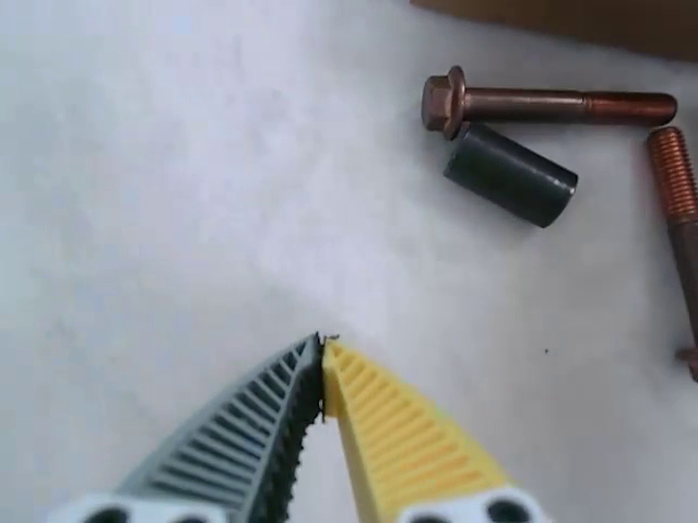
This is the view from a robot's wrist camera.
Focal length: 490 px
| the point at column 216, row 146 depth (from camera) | 6.3in |
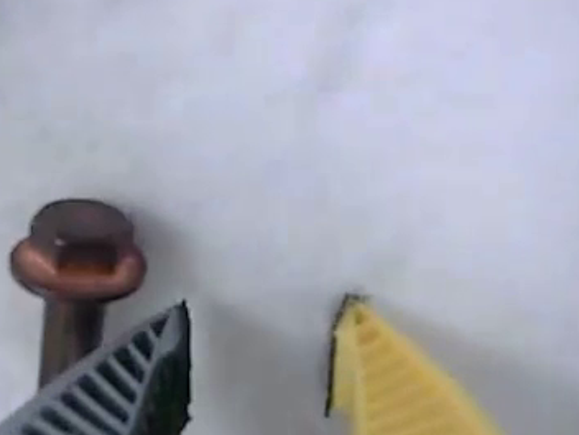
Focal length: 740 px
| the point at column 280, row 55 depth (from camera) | 4.6in |
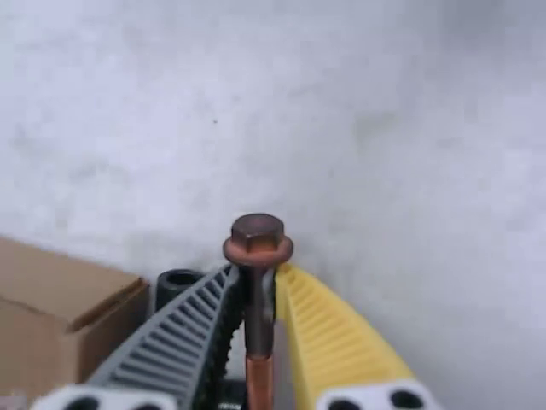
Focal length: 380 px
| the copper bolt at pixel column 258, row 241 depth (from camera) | 4.4in |
